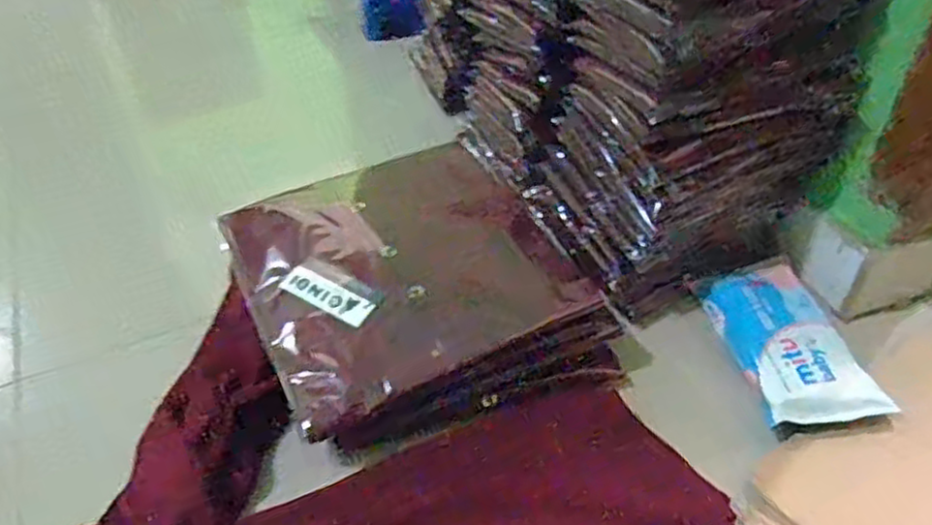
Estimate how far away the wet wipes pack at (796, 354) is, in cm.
65.7
